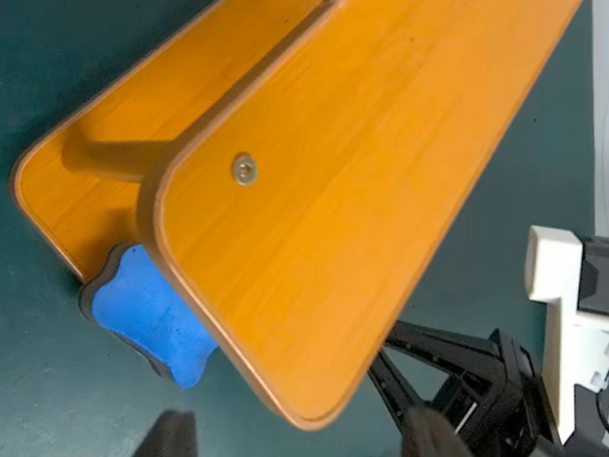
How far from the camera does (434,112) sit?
20.0cm

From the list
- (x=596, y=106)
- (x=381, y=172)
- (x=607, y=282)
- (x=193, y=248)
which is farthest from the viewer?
(x=596, y=106)

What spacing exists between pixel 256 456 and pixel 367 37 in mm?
252

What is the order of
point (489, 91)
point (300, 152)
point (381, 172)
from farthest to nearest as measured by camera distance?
point (489, 91) → point (381, 172) → point (300, 152)

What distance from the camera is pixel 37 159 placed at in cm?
23.5

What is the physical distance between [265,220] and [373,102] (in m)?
0.057

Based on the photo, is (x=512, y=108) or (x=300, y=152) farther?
(x=512, y=108)

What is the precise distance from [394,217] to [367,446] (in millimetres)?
261

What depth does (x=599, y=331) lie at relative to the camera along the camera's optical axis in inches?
10.01

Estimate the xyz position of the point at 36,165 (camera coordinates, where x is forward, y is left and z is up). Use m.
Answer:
(0.235, 0.119, 0.027)

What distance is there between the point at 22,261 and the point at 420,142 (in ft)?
0.591

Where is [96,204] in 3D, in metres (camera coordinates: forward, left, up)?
(0.253, 0.099, 0.012)

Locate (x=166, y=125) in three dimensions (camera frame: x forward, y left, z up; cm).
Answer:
(27.4, 7.2, 5.2)

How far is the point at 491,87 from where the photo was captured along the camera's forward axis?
0.734 ft

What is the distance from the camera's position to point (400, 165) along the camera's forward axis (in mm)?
189

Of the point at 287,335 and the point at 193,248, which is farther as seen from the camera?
the point at 287,335

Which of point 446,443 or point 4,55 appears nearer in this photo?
point 446,443

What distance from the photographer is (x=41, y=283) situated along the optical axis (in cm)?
24.8

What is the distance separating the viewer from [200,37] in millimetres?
283

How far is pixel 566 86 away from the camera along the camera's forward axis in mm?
596

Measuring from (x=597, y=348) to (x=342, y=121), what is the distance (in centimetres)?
17.2

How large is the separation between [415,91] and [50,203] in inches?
6.58

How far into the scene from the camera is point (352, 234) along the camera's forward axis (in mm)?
175
